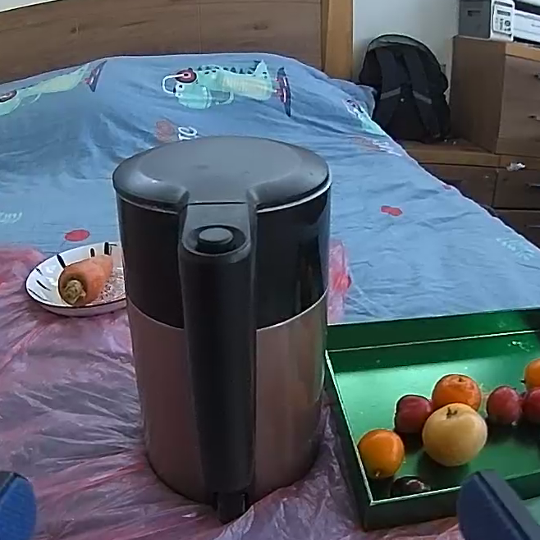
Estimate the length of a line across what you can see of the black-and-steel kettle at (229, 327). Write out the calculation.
Real span ≈ 12.4 cm
Edges: (132, 338), (326, 317)
Span in pixels = √((326 − 132)² + (338 − 317)²) = 195 px
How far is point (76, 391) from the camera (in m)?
0.452
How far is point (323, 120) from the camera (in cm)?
135.6
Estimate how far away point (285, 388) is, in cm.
32.1
